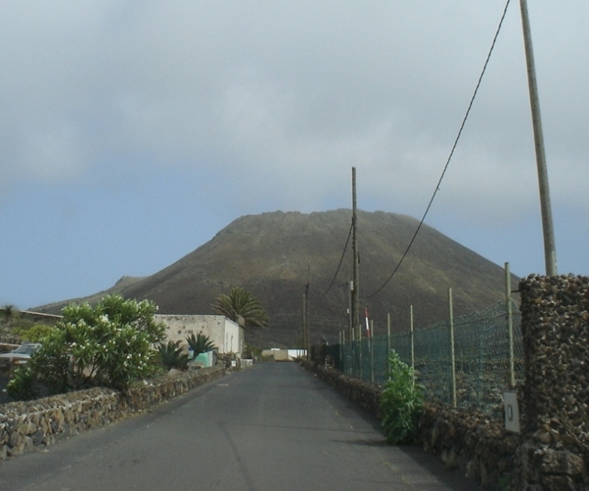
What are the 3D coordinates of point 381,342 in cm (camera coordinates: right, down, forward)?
(241, 268, 2161)

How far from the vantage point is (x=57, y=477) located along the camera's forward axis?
31.7ft

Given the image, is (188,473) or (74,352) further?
(74,352)

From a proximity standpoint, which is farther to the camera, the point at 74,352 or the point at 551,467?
the point at 74,352

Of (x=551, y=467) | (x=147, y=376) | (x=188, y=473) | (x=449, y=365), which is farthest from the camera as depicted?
(x=147, y=376)

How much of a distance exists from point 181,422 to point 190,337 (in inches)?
1295

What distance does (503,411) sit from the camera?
9078 millimetres

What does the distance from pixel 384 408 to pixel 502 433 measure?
5488mm

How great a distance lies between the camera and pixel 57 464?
10711mm

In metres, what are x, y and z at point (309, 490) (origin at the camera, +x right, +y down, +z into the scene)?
(0.18, 2.81, 8.95)

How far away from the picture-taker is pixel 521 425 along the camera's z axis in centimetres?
795

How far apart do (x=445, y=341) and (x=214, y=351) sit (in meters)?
41.7

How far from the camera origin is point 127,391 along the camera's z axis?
18266 millimetres

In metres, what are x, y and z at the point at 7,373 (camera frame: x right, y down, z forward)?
(-10.81, 4.82, 29.42)

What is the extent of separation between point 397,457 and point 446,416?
1077 mm

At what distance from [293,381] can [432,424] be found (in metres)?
26.7

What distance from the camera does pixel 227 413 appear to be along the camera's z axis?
19.4m

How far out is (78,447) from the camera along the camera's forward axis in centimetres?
1263

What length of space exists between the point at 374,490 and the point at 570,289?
10.7 feet

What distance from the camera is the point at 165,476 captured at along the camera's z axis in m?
9.78

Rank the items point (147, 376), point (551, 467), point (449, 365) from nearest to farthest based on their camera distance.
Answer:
point (551, 467)
point (449, 365)
point (147, 376)

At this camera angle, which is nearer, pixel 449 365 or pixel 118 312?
pixel 449 365

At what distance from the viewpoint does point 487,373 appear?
10898 millimetres
